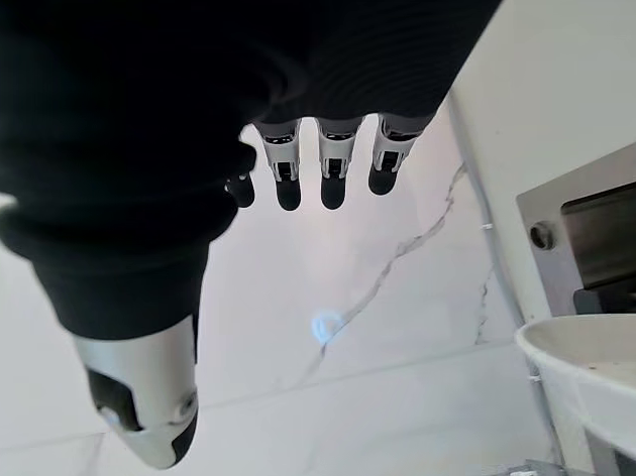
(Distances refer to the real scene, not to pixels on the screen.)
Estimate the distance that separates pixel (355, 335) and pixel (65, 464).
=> My estimate is 19.4 in.
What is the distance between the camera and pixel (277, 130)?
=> About 4.6 in.
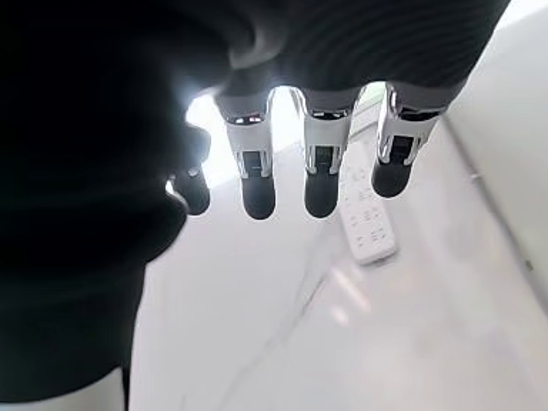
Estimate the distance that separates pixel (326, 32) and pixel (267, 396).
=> My estimate is 27.3 in.
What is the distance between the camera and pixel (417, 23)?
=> About 3.4 in.
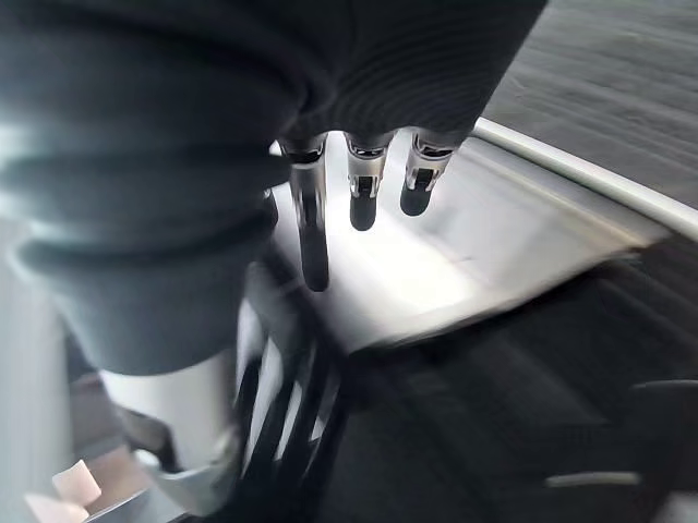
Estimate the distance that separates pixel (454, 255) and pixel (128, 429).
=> My estimate is 6.7 in.
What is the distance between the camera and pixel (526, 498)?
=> About 4.9 in.
